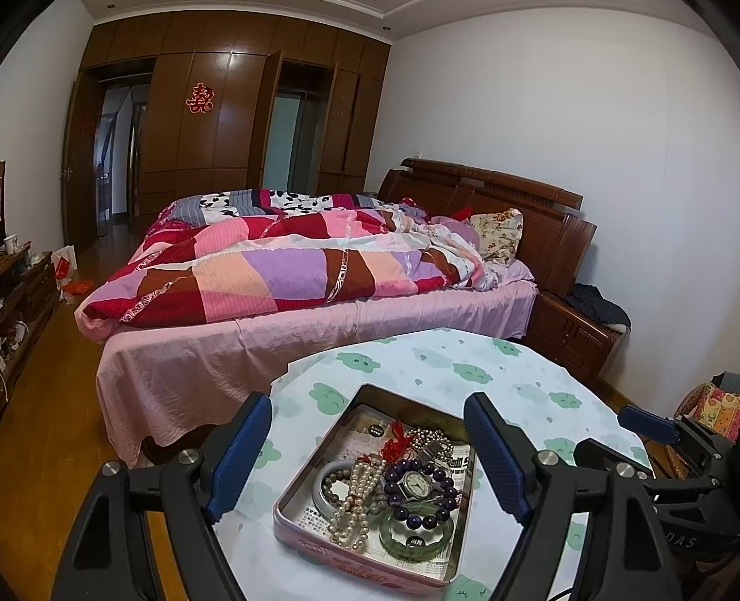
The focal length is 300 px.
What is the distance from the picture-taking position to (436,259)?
1.300m

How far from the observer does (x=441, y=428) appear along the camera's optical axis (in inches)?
12.75

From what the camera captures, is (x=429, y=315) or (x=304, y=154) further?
(x=304, y=154)

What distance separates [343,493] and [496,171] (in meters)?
2.225

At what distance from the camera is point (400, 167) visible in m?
2.946

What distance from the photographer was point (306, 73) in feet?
8.704

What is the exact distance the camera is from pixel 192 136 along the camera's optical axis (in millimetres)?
2247

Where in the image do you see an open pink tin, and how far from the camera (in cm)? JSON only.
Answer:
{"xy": [363, 495], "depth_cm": 22.1}

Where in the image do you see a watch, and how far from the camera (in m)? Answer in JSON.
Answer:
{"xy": [416, 483], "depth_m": 0.249}

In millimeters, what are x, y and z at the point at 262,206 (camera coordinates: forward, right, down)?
(1769, -685, -611)

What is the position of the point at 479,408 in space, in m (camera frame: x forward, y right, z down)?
(0.102, 0.041, 0.040)

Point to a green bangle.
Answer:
(414,532)

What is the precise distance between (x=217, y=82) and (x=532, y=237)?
10.234 feet

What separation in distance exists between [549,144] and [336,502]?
87.94 inches

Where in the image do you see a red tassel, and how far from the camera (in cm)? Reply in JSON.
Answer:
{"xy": [400, 440], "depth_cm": 31.1}

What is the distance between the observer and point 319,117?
2.856 metres

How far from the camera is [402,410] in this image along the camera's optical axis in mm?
335

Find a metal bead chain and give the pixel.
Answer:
(429, 437)

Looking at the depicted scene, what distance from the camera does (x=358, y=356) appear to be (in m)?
0.450

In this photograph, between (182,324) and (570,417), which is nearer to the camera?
(570,417)

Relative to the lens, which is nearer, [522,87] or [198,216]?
[198,216]

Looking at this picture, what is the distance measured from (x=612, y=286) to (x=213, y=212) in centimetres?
229.1
